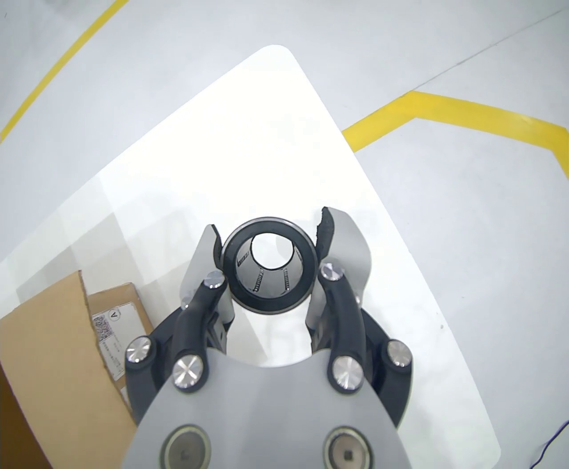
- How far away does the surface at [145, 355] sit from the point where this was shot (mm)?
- That's 68 mm.
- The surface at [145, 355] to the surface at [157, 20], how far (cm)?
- That's roughly 161.2 cm.
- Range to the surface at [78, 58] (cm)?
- Roughly 121.2 cm from the viewpoint.
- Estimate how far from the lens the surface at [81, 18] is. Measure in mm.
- 1231 mm or so.
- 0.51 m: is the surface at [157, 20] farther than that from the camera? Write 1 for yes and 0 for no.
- 1
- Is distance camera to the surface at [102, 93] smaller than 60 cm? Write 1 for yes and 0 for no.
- 0
